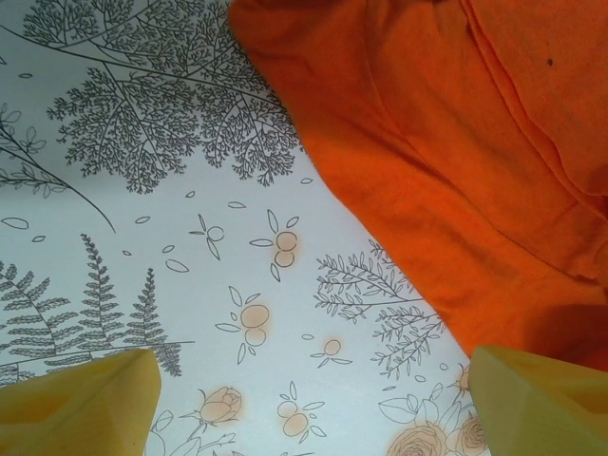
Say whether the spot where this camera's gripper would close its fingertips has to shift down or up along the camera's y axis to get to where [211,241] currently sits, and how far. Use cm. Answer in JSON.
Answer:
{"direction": "up", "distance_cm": 2.9}

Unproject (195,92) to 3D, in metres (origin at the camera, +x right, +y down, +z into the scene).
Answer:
(-0.046, -0.055, 0.150)

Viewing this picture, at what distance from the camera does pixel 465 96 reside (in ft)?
0.582

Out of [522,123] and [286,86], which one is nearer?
[286,86]

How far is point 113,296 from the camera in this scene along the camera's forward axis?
0.492 ft

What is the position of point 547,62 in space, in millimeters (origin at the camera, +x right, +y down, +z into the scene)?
(125, -86, 190)

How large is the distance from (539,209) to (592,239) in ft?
0.145

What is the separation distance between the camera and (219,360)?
0.166 m

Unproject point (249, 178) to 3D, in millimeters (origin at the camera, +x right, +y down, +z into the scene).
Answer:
(-25, -22, 160)

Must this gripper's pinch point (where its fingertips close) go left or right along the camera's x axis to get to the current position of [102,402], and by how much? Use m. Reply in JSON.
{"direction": "left", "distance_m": 0.041}

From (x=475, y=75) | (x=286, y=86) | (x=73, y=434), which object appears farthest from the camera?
(x=475, y=75)

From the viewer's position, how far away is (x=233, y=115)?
0.155 metres

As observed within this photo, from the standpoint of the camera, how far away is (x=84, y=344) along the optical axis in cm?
14.9

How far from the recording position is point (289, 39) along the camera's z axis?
15.4 centimetres

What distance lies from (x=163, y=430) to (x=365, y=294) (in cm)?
11.1

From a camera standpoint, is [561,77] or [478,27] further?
[561,77]

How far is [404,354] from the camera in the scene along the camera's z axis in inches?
7.68

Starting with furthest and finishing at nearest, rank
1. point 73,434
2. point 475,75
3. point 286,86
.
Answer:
point 475,75, point 286,86, point 73,434

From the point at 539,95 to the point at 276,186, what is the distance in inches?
5.71

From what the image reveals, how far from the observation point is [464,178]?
0.181 m

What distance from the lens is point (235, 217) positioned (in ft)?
0.527

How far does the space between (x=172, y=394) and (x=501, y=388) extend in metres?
0.136

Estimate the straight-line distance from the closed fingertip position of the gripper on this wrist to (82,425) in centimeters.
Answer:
5.1

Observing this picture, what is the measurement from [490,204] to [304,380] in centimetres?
12.9

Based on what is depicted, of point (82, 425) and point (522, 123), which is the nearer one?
point (82, 425)

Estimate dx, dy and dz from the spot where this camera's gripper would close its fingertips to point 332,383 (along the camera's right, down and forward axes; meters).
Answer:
(0.011, 0.043, 0.091)

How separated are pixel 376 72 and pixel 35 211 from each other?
148mm
